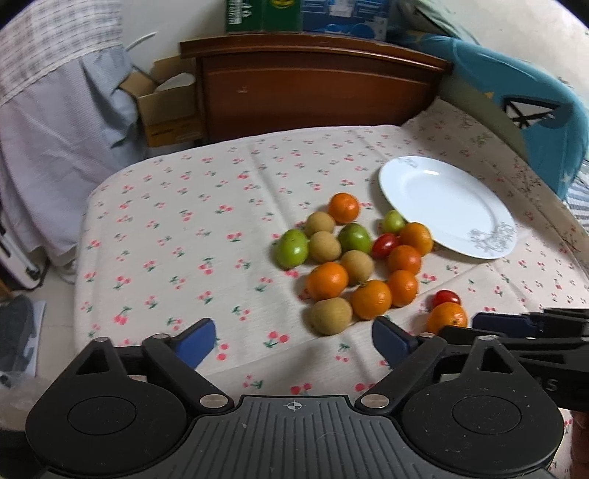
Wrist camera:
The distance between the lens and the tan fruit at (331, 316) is 7.5 inches.
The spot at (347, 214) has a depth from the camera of 10.7 inches.
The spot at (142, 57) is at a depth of 22.3 inches.
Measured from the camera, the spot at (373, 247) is 9.9 inches away.
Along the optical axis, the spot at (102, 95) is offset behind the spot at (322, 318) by 6.9 inches.
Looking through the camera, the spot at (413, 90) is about 17.1 inches away.
